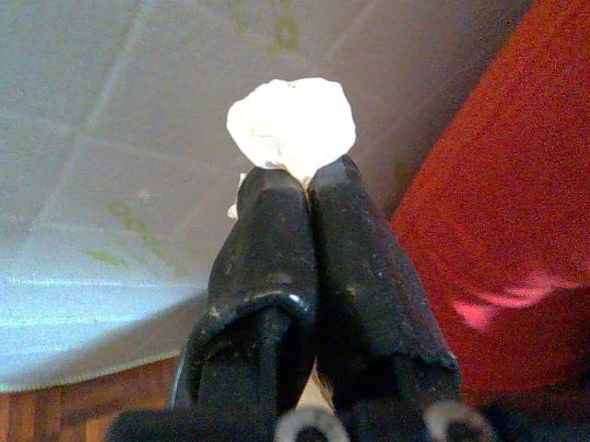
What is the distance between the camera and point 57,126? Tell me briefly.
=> 20.7 centimetres.
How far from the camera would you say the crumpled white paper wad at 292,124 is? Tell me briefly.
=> It's 7.7 centimetres away.
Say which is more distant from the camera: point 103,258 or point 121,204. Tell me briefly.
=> Point 103,258 is further away.
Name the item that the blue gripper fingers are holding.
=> The gripper fingers are black, not blue, and they're holding a crumpled white lump.
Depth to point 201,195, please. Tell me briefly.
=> It's 30.2 centimetres away.
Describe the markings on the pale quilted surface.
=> Faint yellow-green printed marks
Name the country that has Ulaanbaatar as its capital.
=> Ulaanbaatar is the capital of Mongolia.
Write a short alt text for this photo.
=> Black gripper holding a white lump
